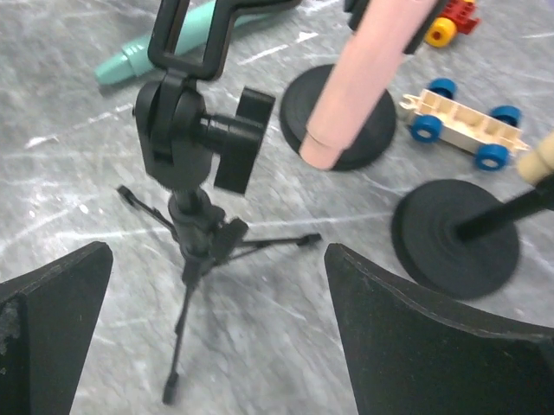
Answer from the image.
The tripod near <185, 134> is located 2.5 in from the end effector's fingertips.
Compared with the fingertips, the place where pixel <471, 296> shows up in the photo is lower.
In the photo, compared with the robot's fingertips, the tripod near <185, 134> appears higher.
